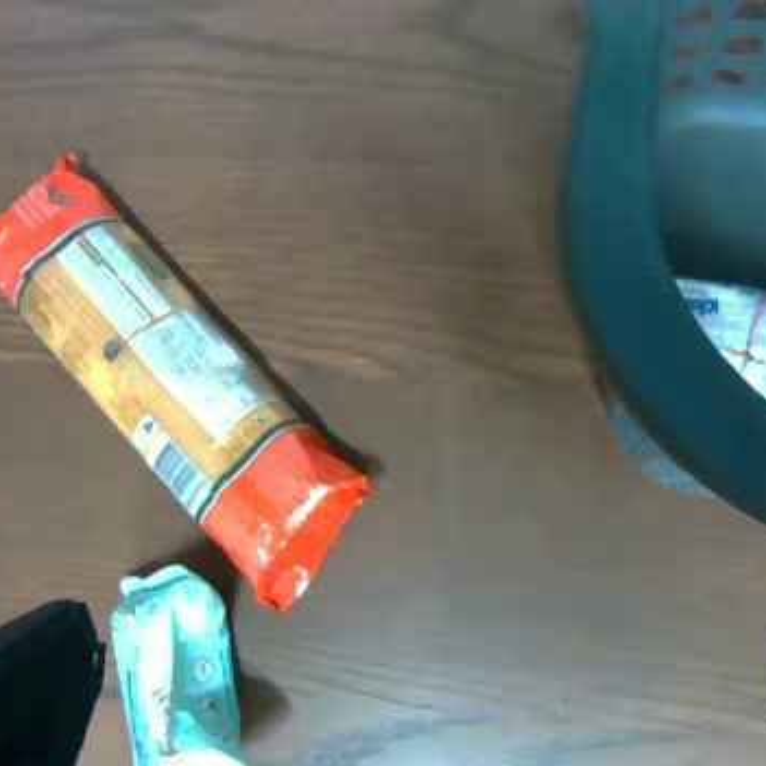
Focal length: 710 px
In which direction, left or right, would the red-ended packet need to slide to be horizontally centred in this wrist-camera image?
right
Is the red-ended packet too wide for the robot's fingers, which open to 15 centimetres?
no
